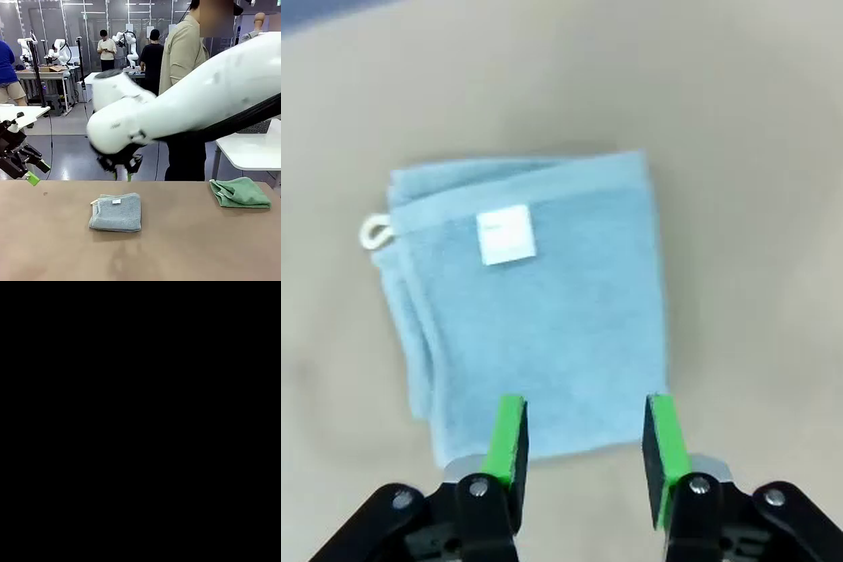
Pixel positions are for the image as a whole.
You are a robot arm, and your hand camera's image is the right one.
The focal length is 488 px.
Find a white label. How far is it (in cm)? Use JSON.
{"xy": [508, 236], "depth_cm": 29.4}
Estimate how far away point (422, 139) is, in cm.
30.2
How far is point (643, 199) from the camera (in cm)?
29.3
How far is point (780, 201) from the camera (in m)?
0.304
